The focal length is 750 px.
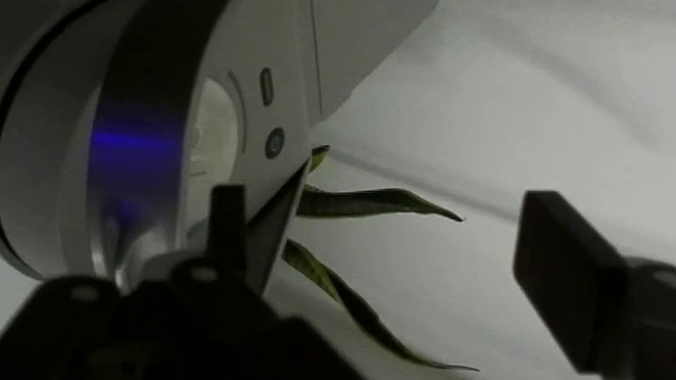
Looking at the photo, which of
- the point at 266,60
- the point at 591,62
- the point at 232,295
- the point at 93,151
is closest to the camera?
the point at 232,295

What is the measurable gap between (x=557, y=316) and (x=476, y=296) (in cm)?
77.8

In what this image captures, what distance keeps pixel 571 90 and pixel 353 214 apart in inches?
9.70

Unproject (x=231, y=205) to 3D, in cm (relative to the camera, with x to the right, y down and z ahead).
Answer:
(-2.2, 0.3, 14.9)

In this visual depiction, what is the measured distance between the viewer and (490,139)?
2.466 feet

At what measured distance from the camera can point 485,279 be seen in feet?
2.914

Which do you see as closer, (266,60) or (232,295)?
(232,295)

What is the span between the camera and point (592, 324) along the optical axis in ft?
0.462

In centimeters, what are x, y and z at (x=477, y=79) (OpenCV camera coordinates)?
(12.8, -10.4, 71.3)

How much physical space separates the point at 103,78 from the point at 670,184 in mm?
592

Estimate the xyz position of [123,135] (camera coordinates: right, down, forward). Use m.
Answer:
(-0.059, -0.015, 0.200)

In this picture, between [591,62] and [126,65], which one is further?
[591,62]

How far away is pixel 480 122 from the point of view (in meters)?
0.746

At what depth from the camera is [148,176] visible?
0.199 meters

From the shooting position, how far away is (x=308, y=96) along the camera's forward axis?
337 mm

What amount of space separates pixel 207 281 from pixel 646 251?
2.298 feet

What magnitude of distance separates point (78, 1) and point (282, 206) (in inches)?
5.32

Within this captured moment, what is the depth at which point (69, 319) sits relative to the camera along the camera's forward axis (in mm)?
106

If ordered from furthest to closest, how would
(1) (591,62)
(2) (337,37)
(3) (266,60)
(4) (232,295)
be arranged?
(1) (591,62), (2) (337,37), (3) (266,60), (4) (232,295)

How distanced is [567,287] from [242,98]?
0.505 feet

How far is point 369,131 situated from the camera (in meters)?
0.828

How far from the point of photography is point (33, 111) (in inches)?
8.21

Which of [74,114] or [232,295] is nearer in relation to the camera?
[232,295]
